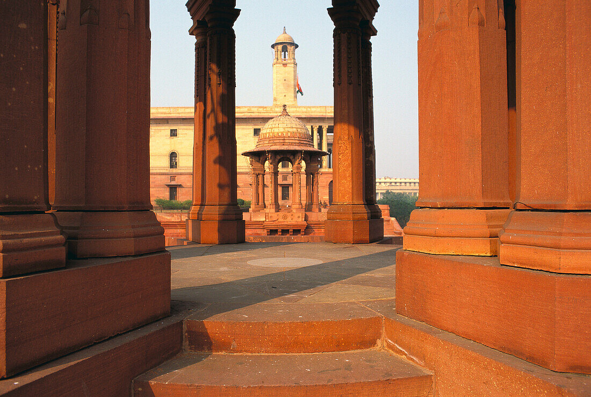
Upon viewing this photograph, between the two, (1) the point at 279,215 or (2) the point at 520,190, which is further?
(1) the point at 279,215

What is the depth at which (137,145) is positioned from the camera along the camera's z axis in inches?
150

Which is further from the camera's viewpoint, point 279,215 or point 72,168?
point 279,215

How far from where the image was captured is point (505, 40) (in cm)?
370

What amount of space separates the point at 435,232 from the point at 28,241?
3.02 metres

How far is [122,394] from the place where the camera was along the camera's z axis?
2918 mm

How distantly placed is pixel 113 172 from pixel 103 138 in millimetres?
297

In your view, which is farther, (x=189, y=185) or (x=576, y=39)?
(x=189, y=185)

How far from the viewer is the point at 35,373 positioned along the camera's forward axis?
2.49 meters

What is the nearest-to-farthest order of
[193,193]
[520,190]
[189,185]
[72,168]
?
[520,190] < [72,168] < [193,193] < [189,185]

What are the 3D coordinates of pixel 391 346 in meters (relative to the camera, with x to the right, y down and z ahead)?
(0.80, 1.23, 3.54)

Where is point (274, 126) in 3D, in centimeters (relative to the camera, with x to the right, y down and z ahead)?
(-161, -543, 3216)

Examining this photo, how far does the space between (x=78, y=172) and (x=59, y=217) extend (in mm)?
413

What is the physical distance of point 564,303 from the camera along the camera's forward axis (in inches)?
96.7

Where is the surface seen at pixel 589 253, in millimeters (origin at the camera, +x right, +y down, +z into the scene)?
(1747, 325, 2529)

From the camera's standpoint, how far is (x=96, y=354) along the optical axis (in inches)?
110

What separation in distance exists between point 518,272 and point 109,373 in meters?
2.76

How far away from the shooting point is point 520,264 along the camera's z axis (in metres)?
2.87

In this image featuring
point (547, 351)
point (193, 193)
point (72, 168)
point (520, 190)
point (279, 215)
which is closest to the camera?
point (547, 351)

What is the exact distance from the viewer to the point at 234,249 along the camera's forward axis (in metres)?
9.37

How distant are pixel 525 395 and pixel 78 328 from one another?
2.83 metres

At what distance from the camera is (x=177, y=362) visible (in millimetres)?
3326

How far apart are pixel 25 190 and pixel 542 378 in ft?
11.1
